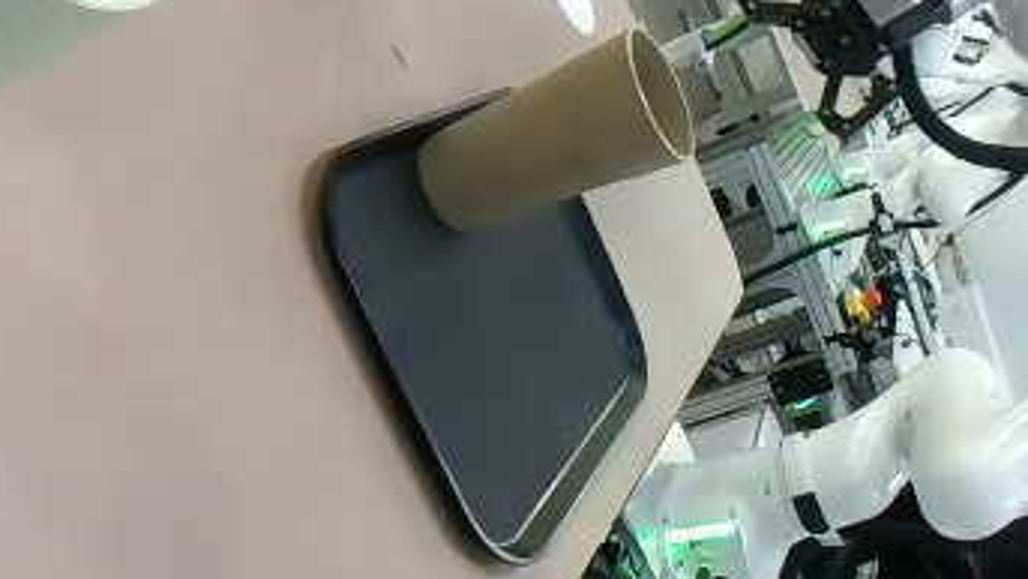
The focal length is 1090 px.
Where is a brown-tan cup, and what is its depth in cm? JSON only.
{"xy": [603, 121], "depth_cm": 60.2}
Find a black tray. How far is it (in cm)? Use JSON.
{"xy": [505, 331], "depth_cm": 69.4}
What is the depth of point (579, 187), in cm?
63.6
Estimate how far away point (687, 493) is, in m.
1.139
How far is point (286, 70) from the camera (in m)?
0.560
